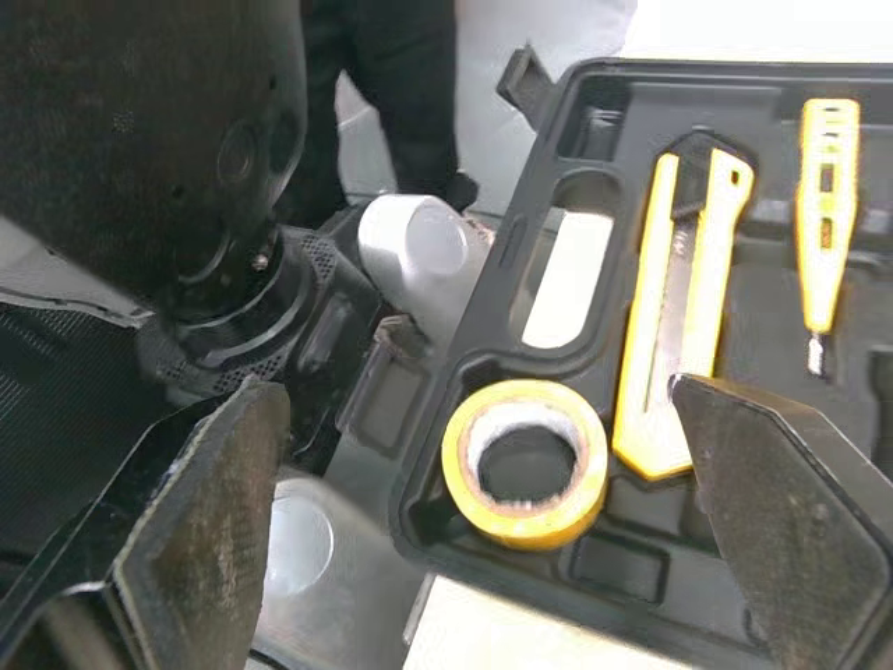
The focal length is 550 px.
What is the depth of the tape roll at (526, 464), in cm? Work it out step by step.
Actual size ~ 4.7 cm
Edges: (443, 464), (606, 464)
Apparent size = 606 - 443 = 163 px
Depth = focal length * actual size / apparent size = 550 * 4.7 / 163 = 15.9 cm
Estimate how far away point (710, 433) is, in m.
0.09
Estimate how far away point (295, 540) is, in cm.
30.6
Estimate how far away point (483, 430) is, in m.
0.17
